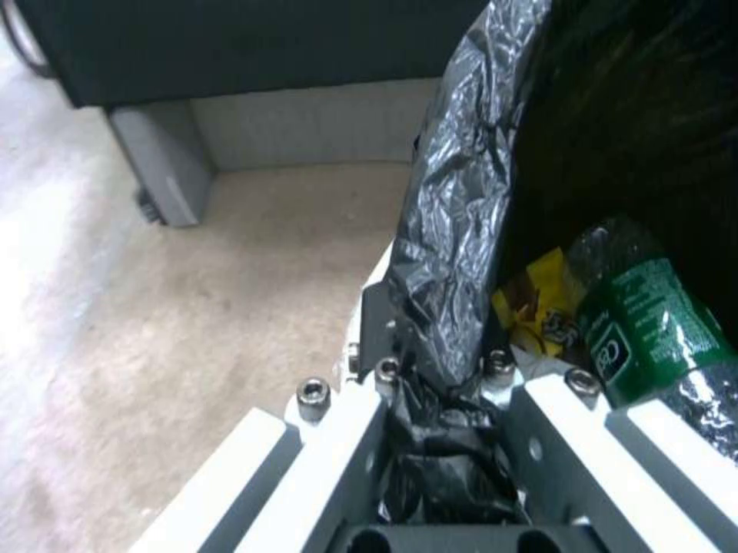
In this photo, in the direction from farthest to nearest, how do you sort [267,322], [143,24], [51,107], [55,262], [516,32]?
[51,107] > [55,262] > [267,322] > [143,24] > [516,32]

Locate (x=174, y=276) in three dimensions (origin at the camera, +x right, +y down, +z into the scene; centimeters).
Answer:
(-32.2, -1.3, 63.1)

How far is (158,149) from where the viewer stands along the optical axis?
581 mm

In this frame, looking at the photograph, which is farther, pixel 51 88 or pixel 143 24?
pixel 51 88

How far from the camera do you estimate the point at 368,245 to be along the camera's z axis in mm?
625

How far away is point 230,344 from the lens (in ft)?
1.807

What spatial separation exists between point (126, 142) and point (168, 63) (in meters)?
0.145

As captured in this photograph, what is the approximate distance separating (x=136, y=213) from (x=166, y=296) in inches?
7.93

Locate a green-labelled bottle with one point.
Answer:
(654,337)

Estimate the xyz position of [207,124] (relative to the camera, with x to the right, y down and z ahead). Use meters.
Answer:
(-0.295, -0.224, 0.693)

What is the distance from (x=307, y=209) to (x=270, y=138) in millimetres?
133

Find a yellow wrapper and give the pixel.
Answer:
(538, 303)

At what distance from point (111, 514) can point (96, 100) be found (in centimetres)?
40.4

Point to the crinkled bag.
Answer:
(453, 253)

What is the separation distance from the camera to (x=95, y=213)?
73.9cm

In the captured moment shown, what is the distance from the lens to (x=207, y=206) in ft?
2.344

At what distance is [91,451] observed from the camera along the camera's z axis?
489mm

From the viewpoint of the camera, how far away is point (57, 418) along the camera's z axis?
51.8 centimetres

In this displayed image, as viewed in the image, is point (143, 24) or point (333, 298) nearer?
point (143, 24)

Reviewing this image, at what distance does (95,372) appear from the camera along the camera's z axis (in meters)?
0.550
